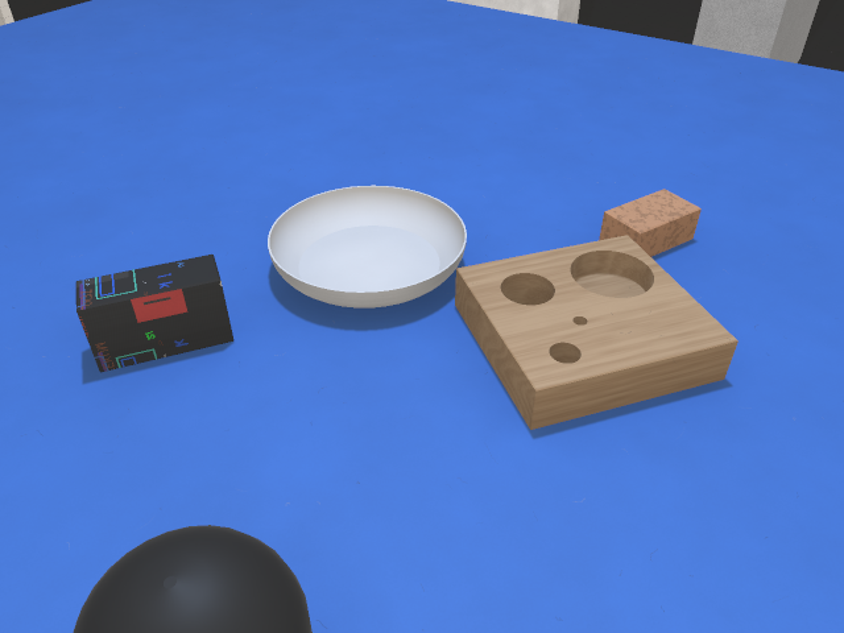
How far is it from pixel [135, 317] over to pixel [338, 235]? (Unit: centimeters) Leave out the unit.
14.2
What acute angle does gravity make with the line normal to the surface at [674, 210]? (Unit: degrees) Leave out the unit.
2
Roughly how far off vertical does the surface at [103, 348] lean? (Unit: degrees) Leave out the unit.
0
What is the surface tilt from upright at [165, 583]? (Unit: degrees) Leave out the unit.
86
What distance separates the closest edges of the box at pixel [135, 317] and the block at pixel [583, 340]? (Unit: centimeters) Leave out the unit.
11.7
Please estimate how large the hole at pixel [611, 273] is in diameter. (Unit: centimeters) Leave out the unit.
4.2
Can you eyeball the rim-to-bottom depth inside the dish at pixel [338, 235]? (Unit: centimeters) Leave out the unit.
2.0
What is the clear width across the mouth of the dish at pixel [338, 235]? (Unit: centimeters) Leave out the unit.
10.9
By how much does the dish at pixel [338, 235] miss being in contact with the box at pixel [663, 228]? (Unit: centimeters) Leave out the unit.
8.5
